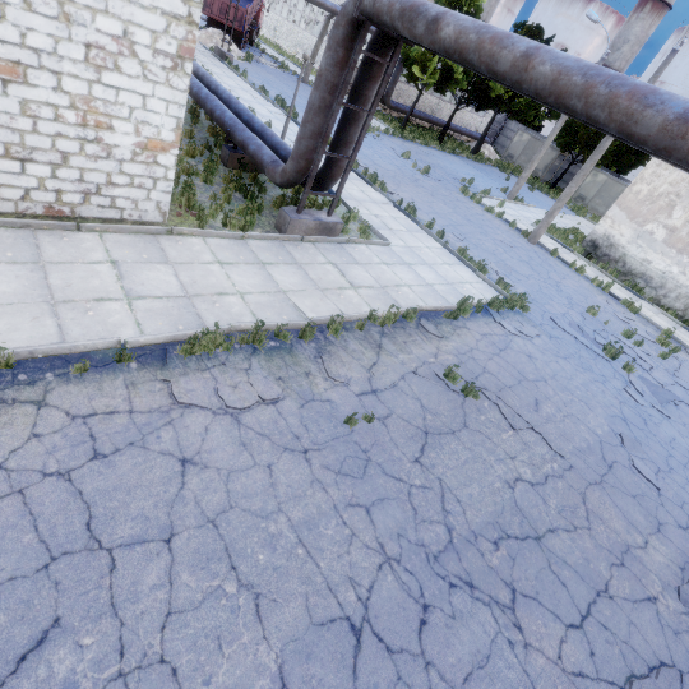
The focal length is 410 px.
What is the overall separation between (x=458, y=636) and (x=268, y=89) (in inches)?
1076

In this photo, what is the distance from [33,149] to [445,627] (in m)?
9.04

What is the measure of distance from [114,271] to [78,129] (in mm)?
2400

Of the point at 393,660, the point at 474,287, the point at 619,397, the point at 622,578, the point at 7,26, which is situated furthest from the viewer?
the point at 474,287

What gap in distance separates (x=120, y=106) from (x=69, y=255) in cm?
267

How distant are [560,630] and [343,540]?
297cm

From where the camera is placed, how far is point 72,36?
5705mm

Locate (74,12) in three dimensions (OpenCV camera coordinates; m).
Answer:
(-3.87, -4.76, 5.54)

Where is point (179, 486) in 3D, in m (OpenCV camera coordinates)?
(-1.88, 1.61, 4.63)

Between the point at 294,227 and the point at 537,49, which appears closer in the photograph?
the point at 537,49

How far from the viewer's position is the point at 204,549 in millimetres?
4278

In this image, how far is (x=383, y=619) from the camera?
14.8ft

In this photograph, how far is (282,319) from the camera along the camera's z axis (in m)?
7.71

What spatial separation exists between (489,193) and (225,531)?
26253 millimetres

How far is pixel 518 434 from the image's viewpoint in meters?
8.05

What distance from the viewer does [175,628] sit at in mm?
3712

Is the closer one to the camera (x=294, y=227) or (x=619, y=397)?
(x=294, y=227)

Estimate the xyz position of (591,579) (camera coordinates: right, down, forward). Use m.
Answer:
(3.53, 3.37, 6.12)

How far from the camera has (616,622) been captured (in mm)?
5768

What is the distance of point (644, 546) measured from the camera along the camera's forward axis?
7.13 meters

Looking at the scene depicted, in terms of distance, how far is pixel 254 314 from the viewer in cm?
748

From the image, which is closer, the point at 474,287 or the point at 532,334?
the point at 532,334

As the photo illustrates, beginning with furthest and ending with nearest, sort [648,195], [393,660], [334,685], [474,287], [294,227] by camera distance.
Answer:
[648,195] → [474,287] → [294,227] → [393,660] → [334,685]
